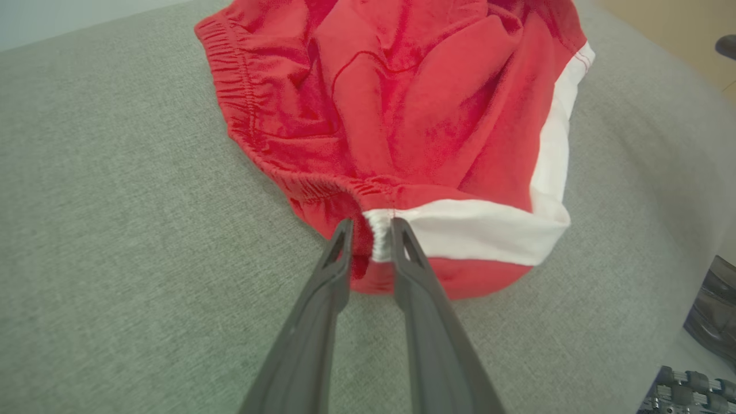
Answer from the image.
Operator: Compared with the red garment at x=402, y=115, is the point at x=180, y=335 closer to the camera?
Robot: yep
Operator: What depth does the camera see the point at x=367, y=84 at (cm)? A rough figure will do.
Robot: about 15 centimetres
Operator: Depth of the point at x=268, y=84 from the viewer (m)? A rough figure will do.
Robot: about 0.16 metres
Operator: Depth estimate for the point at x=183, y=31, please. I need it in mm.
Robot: about 215 millimetres
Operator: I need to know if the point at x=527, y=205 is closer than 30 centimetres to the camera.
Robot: yep
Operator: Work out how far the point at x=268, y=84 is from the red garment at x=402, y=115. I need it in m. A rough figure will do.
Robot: about 0.08 metres
